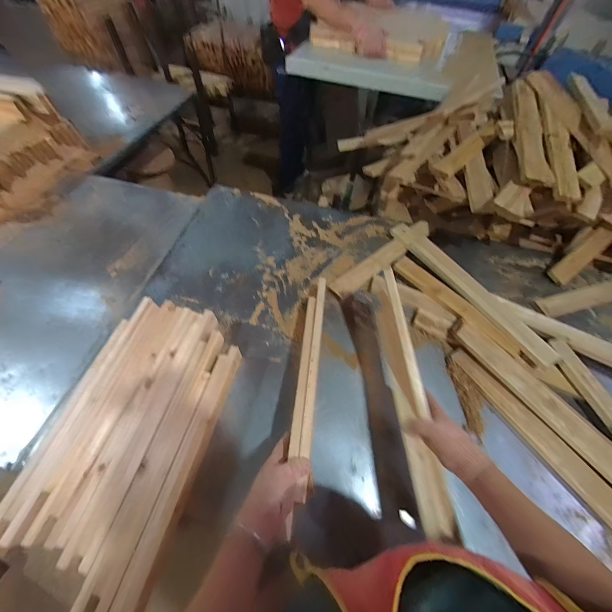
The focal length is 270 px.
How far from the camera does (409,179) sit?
1.092 meters

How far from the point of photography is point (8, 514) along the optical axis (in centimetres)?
48.2

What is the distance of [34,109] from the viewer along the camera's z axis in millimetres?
956

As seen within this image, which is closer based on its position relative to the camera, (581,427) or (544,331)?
(581,427)

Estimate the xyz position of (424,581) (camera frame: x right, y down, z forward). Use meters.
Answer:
(0.101, 0.236, 0.228)

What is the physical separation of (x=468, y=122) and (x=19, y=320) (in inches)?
66.58

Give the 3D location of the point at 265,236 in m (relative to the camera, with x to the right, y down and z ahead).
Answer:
(-0.151, -0.258, 0.983)

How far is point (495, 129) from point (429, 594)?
4.328ft

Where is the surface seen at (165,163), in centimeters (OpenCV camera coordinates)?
(-101.6, -103.0, 192.0)

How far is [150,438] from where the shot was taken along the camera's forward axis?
0.554m

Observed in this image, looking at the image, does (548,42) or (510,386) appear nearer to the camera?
(510,386)

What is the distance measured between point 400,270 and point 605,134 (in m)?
0.737

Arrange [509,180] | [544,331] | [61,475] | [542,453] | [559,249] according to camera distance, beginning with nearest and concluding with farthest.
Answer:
[61,475] → [542,453] → [544,331] → [509,180] → [559,249]

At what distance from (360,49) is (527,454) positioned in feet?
5.856

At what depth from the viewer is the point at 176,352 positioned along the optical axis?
0.652 m

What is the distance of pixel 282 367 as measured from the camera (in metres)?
0.706

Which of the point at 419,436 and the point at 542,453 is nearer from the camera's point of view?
the point at 419,436

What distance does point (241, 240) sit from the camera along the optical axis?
958 millimetres

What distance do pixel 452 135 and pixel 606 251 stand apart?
28.10 inches

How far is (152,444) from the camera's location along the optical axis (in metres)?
0.549

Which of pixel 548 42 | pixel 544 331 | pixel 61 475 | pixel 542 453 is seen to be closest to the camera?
pixel 61 475

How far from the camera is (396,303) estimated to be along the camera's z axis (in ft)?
1.972

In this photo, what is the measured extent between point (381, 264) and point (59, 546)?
99.6 cm
